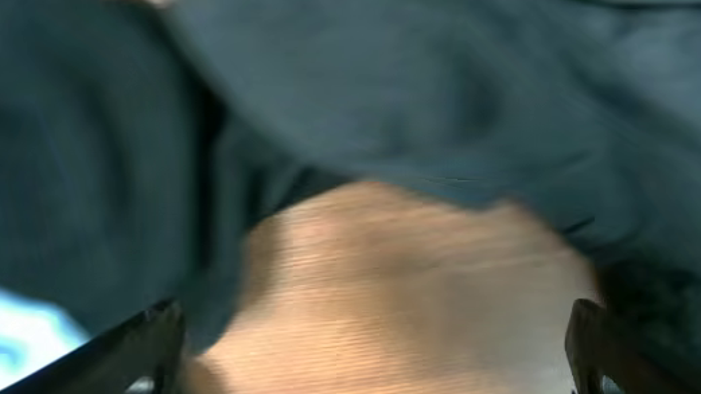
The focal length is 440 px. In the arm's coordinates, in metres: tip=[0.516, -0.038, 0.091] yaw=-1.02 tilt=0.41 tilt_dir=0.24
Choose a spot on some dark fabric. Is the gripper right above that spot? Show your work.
Dark fabric: pixel (117, 180)
Where the gripper would land: (347, 226)
Error right in the picture ≈ -0.082 m
Error up in the picture ≈ 0.023 m
Picture right, in the arm's axes = (cos(yaw), sin(yaw)) = (cos(-1.02), sin(-1.02)) = (0.523, -0.852)
Picture up, in the arm's axes = (-sin(yaw), cos(yaw)) = (0.852, 0.523)
Move = error right * picture right + error up * picture up = -0.082 * (0.523, -0.852) + 0.023 * (0.852, 0.523) = (-0.023, 0.082) m
New position = tip + move = (0.516, -0.038) + (-0.023, 0.082) = (0.493, 0.044) m
Distance to move = sqrt((-0.023)^2 + 0.082^2) = 0.085 m
Lined up (within 0.02 m)? 0.085 >= 0.02, so no
